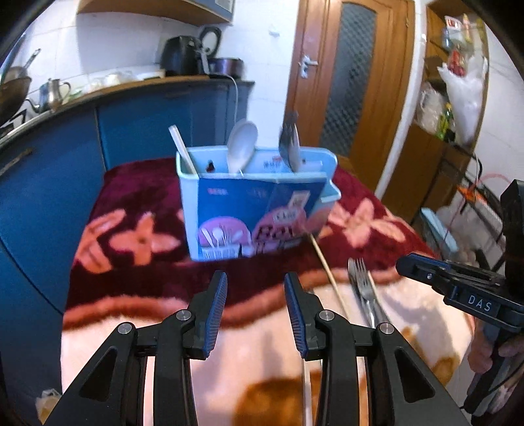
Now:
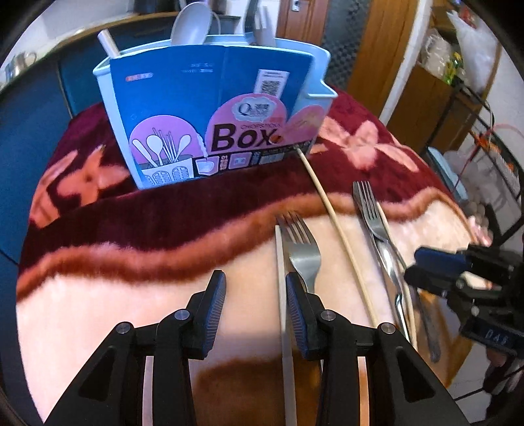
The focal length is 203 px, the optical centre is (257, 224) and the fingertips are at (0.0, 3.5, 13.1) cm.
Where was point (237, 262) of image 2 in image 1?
[272, 316]
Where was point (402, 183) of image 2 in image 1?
[389, 254]
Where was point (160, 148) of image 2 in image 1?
[221, 237]
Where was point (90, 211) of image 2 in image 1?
[156, 272]
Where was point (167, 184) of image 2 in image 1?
[217, 259]
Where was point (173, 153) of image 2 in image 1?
[228, 241]
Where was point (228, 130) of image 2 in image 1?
[268, 229]
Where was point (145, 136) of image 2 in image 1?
[212, 228]
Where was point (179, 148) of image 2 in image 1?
[233, 238]
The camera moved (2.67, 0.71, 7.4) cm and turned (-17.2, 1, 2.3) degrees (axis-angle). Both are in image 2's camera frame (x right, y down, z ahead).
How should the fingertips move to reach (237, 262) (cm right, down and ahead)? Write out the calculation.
Same point in image 1: (272, 316)
Lens distortion: small
Without the rotation = (272, 316) rotated by (17.2, -1, -2.3) degrees = (270, 249)
Disparity in x = 270 - 237 = 33 px
Pixels from centre = 270 - 257 = 13 px
Depth = (focal length * move right - pixels from centre * move ahead) / disparity = (203 * 2.67 - 13 * 7.4) / 33 = (542.01 - 96.2) / 33 = 445.81 / 33 = 13.5 cm
Right of the camera = (x - centre x) * depth / focal length = (237 - 257) * 13.5 / 203 = -1.3 cm
Down from the camera = (y - centre y) * depth / focal length = (262 - 224) * 13.5 / 203 = 2.5 cm
From the fingertips = (right, down, depth) - fingertips = (-1.3, 2.5, 13.5) - (0.0, 3.5, 13.1) = (-1.3, -1.0, 0.4) cm
Is that point where the fingertips would close? maybe
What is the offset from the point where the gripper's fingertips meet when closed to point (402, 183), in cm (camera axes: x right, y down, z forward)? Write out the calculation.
Same point in image 1: (389, 254)
Lens distortion: too large to triangulate
Depth by eye ≈ 19.4 cm
Right of the camera ≈ 17.4 cm
Down from the camera ≈ -4.9 cm
From the fingertips = (right, down, depth) - fingertips = (17.4, -4.9, 19.4) - (0.0, 3.5, 13.1) = (17.4, -8.4, 6.3) cm
Is that point where the fingertips would close? no
